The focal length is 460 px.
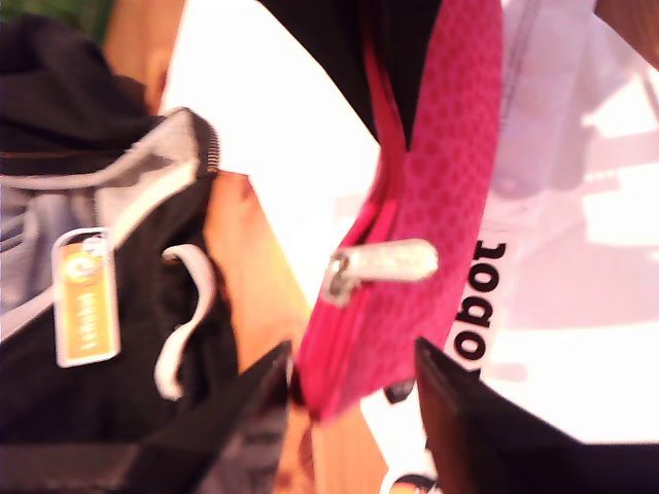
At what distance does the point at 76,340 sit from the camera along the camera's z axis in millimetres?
329

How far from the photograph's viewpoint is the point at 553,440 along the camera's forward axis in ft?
0.251

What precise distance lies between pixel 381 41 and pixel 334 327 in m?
0.073

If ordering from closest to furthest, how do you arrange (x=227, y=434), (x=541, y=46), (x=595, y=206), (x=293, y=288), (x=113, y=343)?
1. (x=227, y=434)
2. (x=595, y=206)
3. (x=541, y=46)
4. (x=293, y=288)
5. (x=113, y=343)

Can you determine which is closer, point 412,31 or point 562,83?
point 412,31

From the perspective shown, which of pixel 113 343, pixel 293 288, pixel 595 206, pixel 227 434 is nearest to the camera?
pixel 227 434

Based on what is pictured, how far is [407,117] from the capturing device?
127 mm

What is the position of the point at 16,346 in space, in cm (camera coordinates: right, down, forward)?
(-21.5, 6.3, 31.4)

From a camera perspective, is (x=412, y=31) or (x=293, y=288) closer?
(x=412, y=31)

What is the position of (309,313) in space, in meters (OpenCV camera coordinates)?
(-0.017, 0.037, 0.284)

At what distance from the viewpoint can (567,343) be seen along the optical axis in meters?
0.215

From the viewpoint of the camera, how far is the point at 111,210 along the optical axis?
367mm

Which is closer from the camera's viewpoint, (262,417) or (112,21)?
(262,417)

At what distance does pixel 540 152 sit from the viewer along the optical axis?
0.232 m

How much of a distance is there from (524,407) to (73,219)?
340 millimetres

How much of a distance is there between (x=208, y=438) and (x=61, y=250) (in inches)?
12.74

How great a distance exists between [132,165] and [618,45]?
319 millimetres

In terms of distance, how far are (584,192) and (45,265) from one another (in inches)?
13.95

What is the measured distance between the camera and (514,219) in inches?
9.17

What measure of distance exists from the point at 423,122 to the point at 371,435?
7.13 inches

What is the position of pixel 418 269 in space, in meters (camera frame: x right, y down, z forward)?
(0.019, 0.004, 0.106)

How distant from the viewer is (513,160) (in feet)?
0.778

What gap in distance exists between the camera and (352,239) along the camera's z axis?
12.3 centimetres
